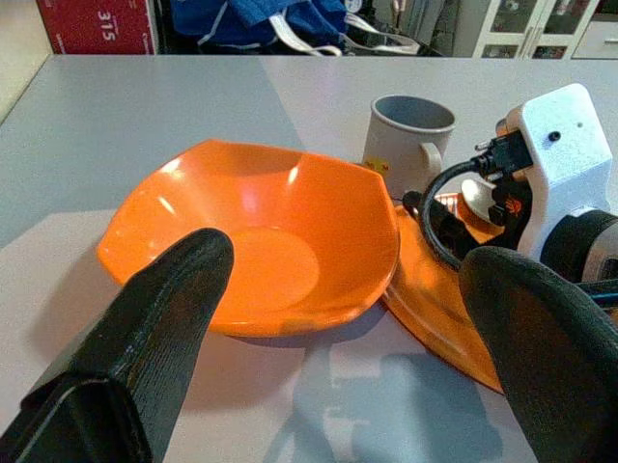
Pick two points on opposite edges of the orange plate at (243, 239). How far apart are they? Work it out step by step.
Physical size ≈ 18.0 cm
Edge pixels: (113, 219), (395, 263)
Size in pixels = √((395 - 113)² + (263 - 219)²) = 285 px
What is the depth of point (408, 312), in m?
0.268
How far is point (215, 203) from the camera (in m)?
0.311
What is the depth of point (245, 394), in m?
0.218
